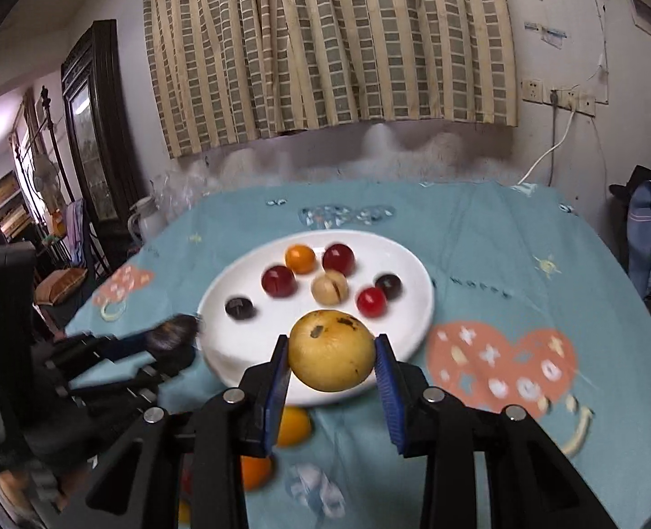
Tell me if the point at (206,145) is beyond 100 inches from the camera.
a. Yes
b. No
b
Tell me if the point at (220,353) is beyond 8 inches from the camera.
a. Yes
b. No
a
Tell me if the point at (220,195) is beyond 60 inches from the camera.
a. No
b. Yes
a
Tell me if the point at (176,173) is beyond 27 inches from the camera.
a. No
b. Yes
b
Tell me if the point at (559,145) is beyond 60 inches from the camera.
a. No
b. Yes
a
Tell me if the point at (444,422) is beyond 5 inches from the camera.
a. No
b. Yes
a
